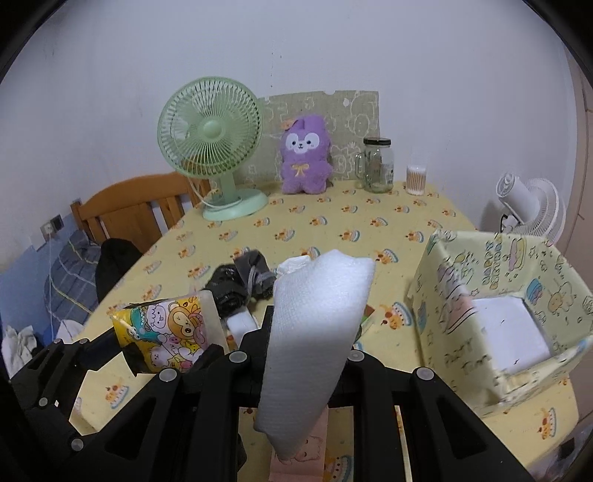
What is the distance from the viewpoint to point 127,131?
2.000 ft

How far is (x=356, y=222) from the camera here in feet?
1.406

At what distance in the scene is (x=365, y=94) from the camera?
1.669ft

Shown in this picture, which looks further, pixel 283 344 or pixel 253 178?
pixel 253 178

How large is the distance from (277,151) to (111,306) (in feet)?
1.956

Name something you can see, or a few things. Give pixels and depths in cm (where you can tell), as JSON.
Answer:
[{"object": "green desk fan", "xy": [211, 148], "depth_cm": 38.5}, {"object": "purple plush", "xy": [303, 159], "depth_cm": 54.8}, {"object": "white fan", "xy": [526, 208]}, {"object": "dark rolled cloth", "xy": [237, 286], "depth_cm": 23.7}, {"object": "folded white foam sheet", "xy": [314, 334], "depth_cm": 6.4}, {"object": "cotton-swab tub", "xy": [416, 180], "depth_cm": 51.4}]

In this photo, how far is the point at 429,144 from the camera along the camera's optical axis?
553 millimetres

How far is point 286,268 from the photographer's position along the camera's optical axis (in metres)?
0.131

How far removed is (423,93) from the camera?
18.35 inches

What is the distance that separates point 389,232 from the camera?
0.386 metres

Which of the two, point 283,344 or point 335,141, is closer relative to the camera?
point 283,344

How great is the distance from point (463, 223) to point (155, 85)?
99.9cm

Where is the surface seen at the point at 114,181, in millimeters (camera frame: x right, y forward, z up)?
(-795, 732, 328)

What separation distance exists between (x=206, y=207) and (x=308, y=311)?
0.555 meters

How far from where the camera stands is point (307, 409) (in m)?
0.061

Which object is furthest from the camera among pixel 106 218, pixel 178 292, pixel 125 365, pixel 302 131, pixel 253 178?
pixel 106 218

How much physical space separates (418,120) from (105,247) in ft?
3.765

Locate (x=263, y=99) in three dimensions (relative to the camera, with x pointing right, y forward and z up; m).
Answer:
(-0.092, 0.551, 0.458)
